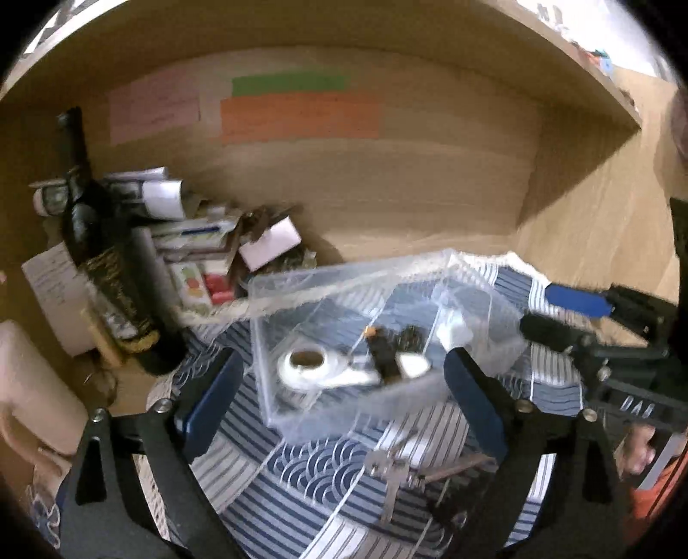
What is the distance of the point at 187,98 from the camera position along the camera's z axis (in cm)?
22.7

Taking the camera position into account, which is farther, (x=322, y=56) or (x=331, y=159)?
(x=331, y=159)

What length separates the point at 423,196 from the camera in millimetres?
384

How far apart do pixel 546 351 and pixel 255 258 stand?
40.1cm

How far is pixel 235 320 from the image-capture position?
29.3 cm

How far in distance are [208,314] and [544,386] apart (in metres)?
0.417

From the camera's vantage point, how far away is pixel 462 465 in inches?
6.90

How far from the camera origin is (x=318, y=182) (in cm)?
34.1

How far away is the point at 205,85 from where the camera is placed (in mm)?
224

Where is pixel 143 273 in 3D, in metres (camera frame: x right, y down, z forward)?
(-0.198, -0.005, 0.207)

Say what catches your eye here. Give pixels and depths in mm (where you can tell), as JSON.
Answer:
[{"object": "blue patterned cloth", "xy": [301, 473], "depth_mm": 174}, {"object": "shelf back wall", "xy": [387, 180], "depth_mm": 358}, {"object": "clear plastic box", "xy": [301, 296]}, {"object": "dark wine bottle", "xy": [103, 257]}, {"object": "white tape roll", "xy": [306, 363], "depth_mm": 227}]

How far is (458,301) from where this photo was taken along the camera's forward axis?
1.074ft

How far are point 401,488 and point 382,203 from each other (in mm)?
357

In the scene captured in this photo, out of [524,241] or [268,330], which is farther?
[524,241]

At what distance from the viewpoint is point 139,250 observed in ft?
0.654

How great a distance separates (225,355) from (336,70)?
326mm

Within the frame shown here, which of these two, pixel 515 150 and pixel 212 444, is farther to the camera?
pixel 515 150

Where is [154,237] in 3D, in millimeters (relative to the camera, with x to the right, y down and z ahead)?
(-193, -42, 217)
